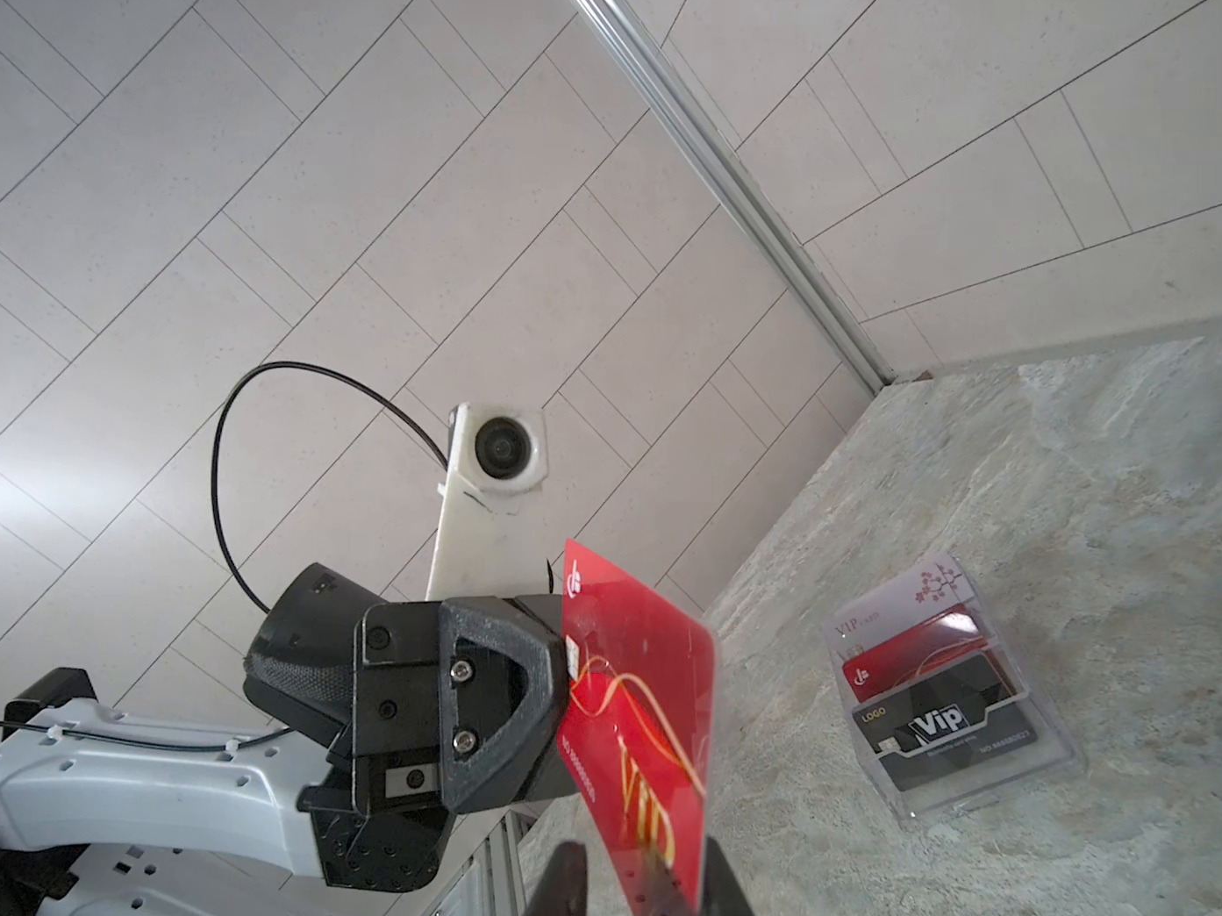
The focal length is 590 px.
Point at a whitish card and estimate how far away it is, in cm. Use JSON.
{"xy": [902, 597], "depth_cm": 40.1}
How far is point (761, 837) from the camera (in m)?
0.442
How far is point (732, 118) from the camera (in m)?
0.680
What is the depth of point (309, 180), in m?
0.646
